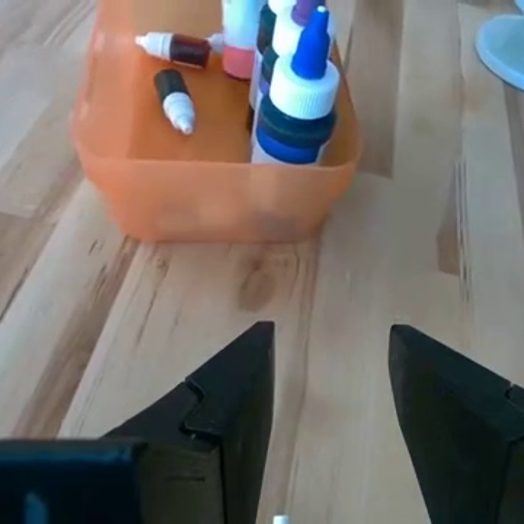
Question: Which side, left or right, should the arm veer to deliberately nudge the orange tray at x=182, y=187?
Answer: left

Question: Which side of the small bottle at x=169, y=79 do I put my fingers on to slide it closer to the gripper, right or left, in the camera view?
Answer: left

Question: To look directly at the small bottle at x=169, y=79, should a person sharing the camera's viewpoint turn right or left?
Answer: left

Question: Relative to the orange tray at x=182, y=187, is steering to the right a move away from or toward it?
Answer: away from

